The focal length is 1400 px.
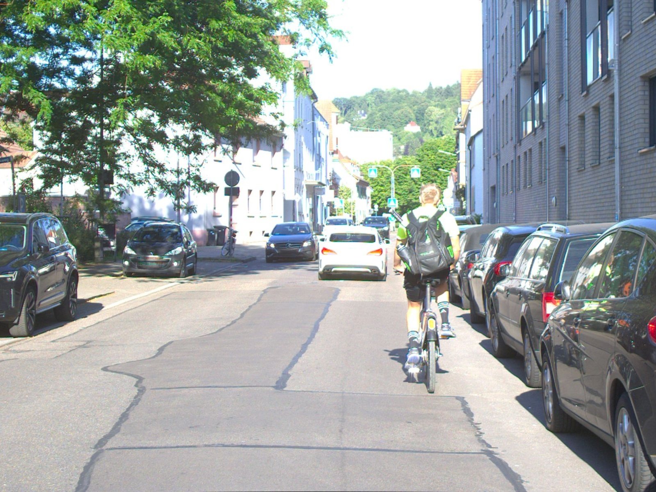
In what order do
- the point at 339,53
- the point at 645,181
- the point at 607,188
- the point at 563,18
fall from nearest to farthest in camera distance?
the point at 645,181
the point at 607,188
the point at 339,53
the point at 563,18

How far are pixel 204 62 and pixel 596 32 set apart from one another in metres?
9.20

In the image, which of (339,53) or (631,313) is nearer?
(631,313)

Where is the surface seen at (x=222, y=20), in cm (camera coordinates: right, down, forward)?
(-232, -494, 3099)

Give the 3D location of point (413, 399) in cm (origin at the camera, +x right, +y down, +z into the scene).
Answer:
(74, 131, 1209)

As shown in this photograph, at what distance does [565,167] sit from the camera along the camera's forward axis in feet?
129

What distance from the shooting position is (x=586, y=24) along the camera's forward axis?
34.2 m

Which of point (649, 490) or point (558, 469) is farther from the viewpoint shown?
point (558, 469)

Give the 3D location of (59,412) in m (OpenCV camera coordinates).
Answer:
(-2.17, 1.34, 11.32)

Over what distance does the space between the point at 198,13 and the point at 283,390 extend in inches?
737

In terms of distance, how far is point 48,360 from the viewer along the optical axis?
16.2 metres

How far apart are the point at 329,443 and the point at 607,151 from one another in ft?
72.6

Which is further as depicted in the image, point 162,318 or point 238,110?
point 238,110

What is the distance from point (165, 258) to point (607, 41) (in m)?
13.7

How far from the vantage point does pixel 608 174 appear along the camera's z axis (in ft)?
98.0

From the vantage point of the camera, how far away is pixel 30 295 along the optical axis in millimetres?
19466

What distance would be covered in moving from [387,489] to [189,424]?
9.35 ft

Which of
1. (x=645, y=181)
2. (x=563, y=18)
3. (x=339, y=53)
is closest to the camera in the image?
(x=645, y=181)

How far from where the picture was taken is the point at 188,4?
30252 millimetres

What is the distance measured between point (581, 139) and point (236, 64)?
883 centimetres

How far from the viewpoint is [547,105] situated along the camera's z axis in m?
45.3

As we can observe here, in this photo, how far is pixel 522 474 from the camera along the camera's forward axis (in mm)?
8685

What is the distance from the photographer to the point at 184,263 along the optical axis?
38383 mm
